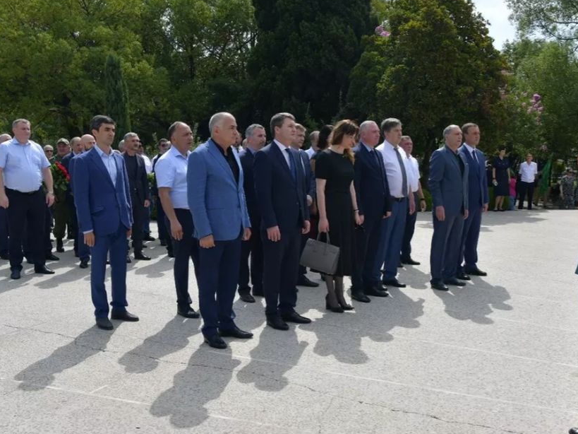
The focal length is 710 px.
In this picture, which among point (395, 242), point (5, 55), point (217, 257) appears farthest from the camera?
point (5, 55)

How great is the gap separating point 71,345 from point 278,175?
2370mm

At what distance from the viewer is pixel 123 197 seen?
7.11 m

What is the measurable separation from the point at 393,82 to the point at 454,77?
1.87 meters

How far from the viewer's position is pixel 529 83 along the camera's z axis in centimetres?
2838

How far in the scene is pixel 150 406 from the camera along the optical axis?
4.71 m

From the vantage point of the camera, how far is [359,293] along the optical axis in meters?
8.18

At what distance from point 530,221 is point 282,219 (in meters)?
12.5

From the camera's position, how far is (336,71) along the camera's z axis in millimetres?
32172

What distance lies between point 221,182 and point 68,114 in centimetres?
3039

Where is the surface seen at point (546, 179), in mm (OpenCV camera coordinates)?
(8587, -1236, 23235)

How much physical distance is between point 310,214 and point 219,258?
8.27 feet

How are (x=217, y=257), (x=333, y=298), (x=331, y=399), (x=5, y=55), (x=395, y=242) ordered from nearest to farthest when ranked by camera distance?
(x=331, y=399) < (x=217, y=257) < (x=333, y=298) < (x=395, y=242) < (x=5, y=55)

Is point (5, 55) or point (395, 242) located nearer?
point (395, 242)

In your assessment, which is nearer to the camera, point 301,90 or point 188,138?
point 188,138

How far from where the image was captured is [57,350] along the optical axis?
19.8 ft

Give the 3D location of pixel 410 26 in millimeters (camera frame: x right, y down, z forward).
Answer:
(3499, -5476, 20301)

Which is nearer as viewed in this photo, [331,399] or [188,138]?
[331,399]

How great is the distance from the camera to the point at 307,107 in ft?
105

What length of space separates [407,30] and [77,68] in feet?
58.4

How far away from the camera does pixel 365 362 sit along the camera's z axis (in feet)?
18.7

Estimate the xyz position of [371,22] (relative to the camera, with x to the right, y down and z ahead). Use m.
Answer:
(3.93, -9.24, 33.59)

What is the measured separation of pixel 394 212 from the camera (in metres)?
8.81
